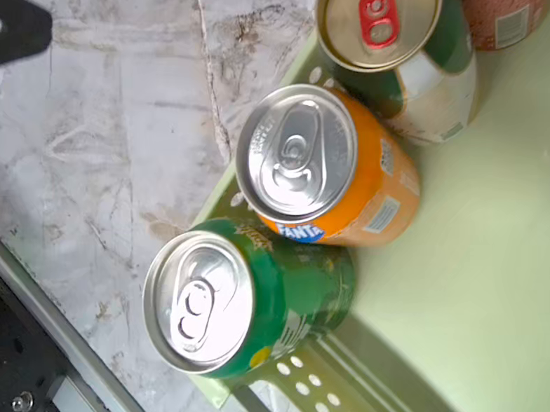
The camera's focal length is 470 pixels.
**I need to know: is the point at (299, 80) nearer the camera than the point at (286, 1) is?**
Yes.

**what is distance of the point at (8, 328) to the camera
Use cm. A rough figure will do.**
42 centimeters.

**What is the distance between the point at (8, 328) and the point at (527, 264), measured point to point in cm? A rough figure will do.**
39 centimeters.

**Which has the larger depth value, the point at (485, 286) or the point at (165, 124)?**
The point at (165, 124).

